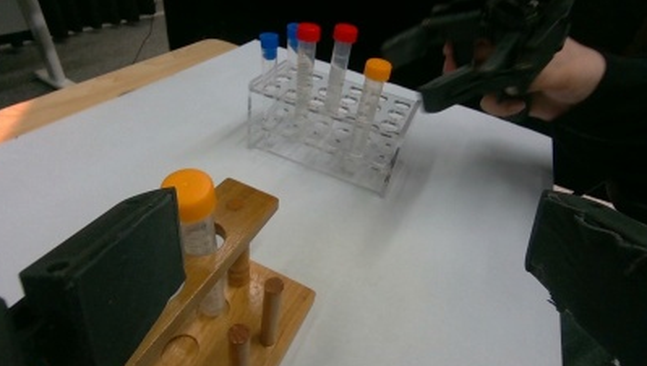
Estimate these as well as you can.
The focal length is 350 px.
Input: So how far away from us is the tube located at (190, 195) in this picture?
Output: 13.7 centimeters
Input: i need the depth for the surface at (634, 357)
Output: 6.2 centimeters
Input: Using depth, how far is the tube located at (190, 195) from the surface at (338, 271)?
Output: 16.1 centimeters
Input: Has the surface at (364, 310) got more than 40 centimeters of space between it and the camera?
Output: no
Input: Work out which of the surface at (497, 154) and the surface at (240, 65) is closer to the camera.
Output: the surface at (497, 154)
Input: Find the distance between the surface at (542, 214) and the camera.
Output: 8.1 centimeters
